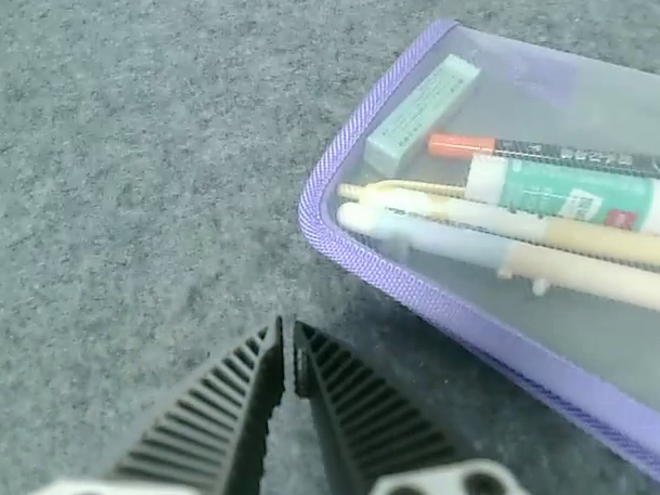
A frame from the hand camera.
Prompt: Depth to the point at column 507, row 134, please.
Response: 0.213 metres

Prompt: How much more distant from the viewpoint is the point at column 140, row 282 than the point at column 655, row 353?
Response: 0.034 metres

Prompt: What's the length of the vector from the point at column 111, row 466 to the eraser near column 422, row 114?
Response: 0.184 metres

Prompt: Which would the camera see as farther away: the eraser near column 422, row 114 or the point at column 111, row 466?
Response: the eraser near column 422, row 114

